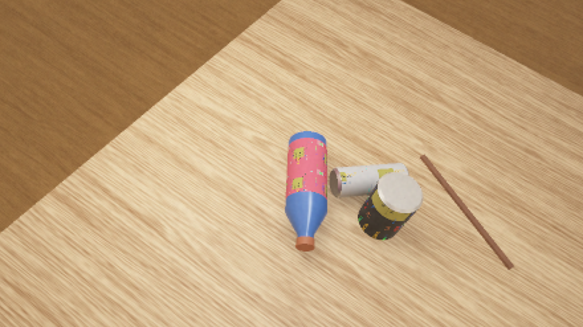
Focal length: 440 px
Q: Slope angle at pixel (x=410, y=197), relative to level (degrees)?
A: 0°.
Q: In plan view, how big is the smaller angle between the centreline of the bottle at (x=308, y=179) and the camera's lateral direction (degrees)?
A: 88°.
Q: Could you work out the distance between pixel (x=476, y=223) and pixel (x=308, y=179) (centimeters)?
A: 32.8 cm.
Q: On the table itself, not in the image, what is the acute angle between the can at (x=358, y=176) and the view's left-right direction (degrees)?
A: 11°.
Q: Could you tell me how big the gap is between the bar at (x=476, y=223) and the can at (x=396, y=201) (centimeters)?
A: 12.4 cm.
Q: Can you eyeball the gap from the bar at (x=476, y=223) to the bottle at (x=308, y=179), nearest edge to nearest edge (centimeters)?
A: 19.9 cm.
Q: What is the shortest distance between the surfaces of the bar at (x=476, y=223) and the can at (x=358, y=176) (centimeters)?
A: 7.4 cm.
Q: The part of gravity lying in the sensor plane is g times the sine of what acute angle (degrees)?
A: 35°.
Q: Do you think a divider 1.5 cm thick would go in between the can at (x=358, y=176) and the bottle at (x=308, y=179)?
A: No.
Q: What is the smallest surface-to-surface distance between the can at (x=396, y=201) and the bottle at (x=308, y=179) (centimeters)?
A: 6.3 cm.
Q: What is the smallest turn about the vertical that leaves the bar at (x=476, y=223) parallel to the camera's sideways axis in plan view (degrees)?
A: 60°.
